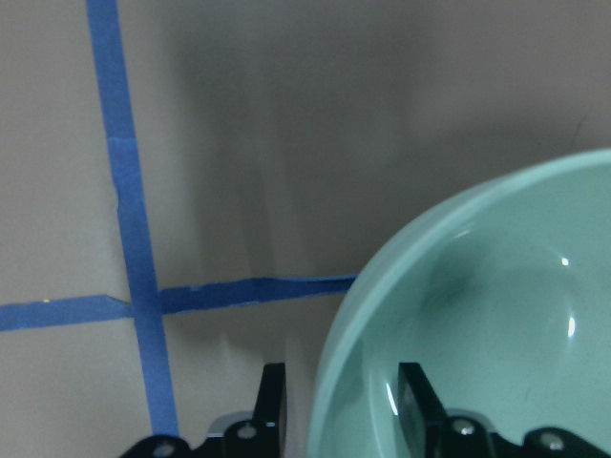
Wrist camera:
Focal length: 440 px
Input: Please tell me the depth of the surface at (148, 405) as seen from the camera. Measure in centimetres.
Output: 16.9 centimeters.
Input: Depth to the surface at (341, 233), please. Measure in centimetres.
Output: 16.8 centimeters.
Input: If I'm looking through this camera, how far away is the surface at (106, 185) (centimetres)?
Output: 15.5 centimeters.
